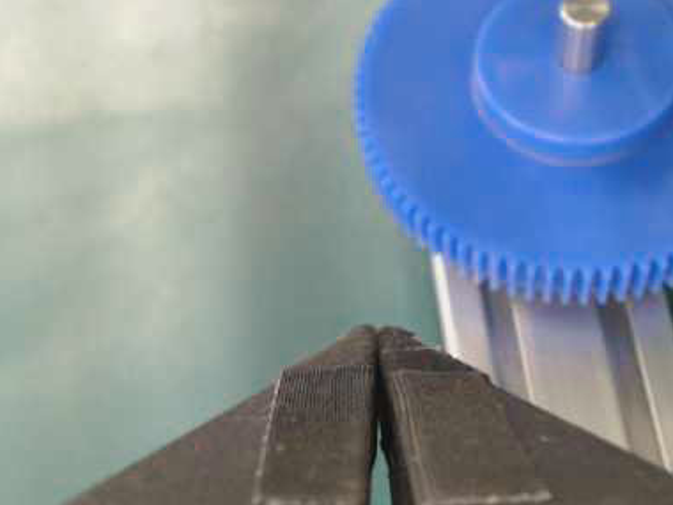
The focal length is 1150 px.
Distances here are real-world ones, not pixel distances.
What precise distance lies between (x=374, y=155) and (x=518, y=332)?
0.07m

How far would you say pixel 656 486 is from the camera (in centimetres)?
9.5

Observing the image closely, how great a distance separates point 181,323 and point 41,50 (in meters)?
0.12

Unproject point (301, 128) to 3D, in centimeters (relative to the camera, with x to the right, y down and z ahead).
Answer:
(-1.1, -3.9, 36.7)

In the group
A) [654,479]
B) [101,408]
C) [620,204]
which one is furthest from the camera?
[101,408]

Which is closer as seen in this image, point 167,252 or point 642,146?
point 642,146

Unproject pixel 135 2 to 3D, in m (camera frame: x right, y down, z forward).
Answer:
(-0.068, -0.084, 0.396)

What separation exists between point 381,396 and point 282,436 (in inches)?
1.39

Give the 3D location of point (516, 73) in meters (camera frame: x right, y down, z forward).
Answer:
(0.042, -0.042, 0.273)

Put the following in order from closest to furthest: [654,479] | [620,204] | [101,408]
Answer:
[654,479] → [620,204] → [101,408]

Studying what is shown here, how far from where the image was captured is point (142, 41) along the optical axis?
0.39 metres

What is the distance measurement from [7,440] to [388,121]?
0.14m

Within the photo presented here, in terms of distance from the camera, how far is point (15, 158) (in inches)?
14.60

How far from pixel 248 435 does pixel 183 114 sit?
0.27 meters

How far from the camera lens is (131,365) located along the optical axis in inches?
13.04

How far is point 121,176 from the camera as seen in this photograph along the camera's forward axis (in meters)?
0.36

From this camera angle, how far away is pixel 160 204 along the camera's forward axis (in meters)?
0.36

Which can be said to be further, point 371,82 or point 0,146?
point 0,146

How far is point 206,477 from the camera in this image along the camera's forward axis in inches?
3.94

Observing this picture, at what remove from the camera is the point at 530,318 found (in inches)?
12.14

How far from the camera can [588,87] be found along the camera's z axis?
0.881ft
